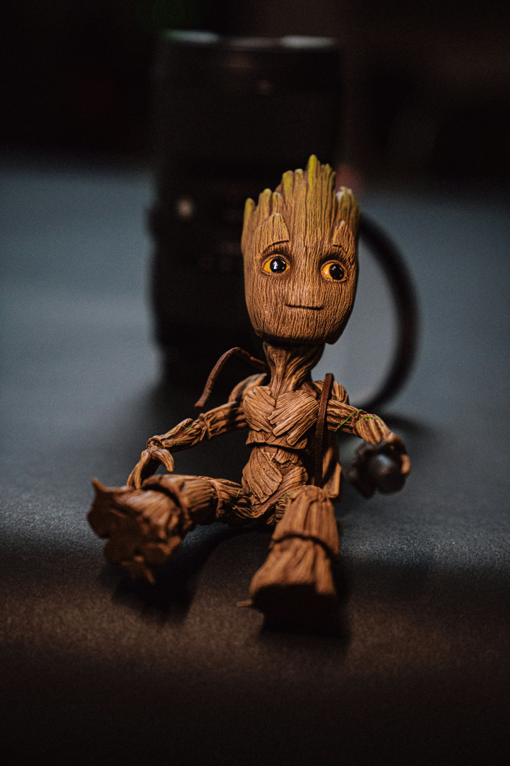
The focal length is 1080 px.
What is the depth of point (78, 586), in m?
0.30
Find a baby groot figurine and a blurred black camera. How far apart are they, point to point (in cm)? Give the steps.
Baby groot figurine: at (271, 416), depth ≈ 31.4 cm
Blurred black camera: at (221, 169), depth ≈ 43.9 cm
Difference across the image ≈ 9.8 cm
Depth difference = 43.9 - 31.4 = 12.5 cm
Straight-line distance = √(difference across the image² + depth difference²) = √(9.8² + 12.5²) = 15.9 cm
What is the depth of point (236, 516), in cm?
31.2
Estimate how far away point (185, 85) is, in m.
0.43
